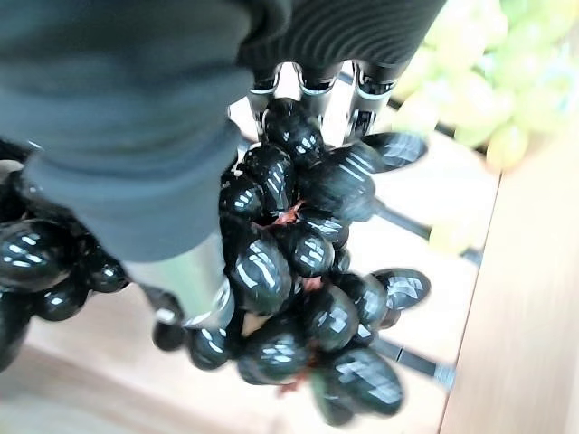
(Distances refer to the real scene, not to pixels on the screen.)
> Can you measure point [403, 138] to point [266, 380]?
4.1 in
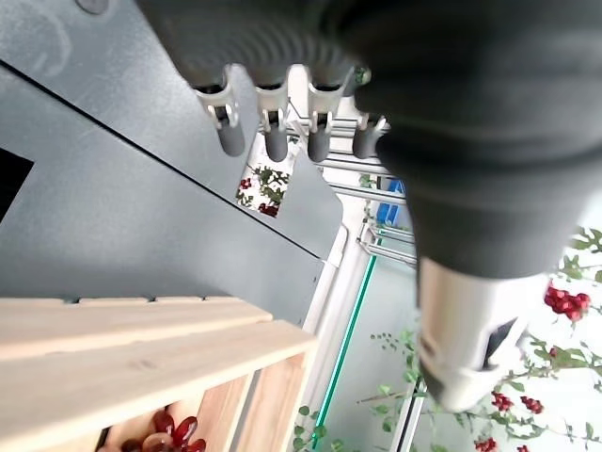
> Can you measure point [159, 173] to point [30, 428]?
8.9 in
